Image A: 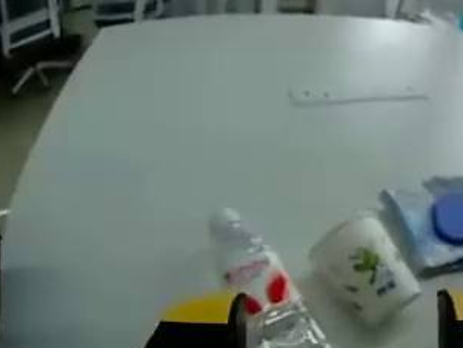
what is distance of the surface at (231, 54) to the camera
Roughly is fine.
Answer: 697 mm
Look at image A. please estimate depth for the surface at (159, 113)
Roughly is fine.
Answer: 512 mm
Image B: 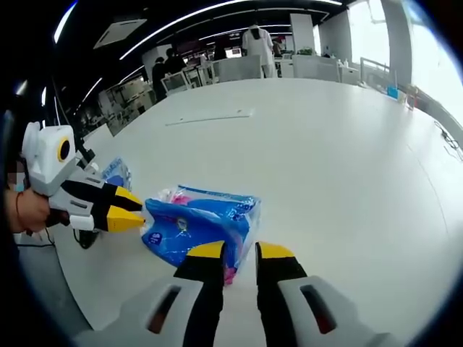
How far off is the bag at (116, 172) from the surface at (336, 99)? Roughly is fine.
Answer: 730 mm
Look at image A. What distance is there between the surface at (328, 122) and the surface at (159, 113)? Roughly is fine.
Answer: 269 mm
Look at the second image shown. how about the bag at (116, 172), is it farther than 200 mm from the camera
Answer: yes
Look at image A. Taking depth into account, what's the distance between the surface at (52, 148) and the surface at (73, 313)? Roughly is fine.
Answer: 278 mm
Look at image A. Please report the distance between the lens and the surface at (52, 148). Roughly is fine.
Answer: 455 mm
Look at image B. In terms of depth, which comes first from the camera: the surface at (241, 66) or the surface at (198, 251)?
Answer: the surface at (198, 251)
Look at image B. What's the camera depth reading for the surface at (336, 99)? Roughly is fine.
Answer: 415 mm
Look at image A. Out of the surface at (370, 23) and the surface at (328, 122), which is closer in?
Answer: the surface at (328, 122)
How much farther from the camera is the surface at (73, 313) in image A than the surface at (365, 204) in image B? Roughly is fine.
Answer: 118 mm
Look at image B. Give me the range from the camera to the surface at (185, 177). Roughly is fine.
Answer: 246 mm
